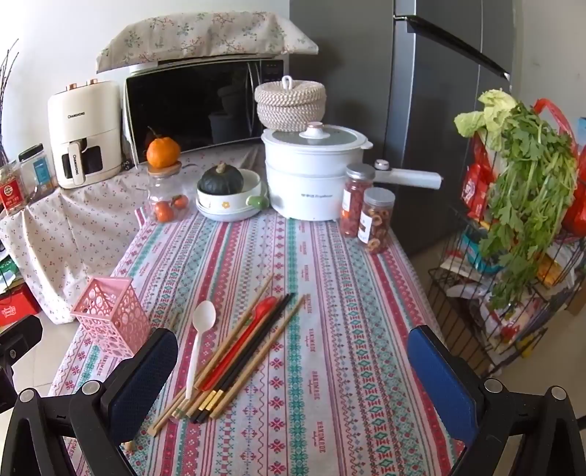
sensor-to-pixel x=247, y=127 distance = 75.1 centimeters
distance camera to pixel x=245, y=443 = 24.0 centimeters
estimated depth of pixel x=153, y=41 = 44.1 centimeters
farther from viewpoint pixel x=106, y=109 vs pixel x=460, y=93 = Pixel x=460, y=93
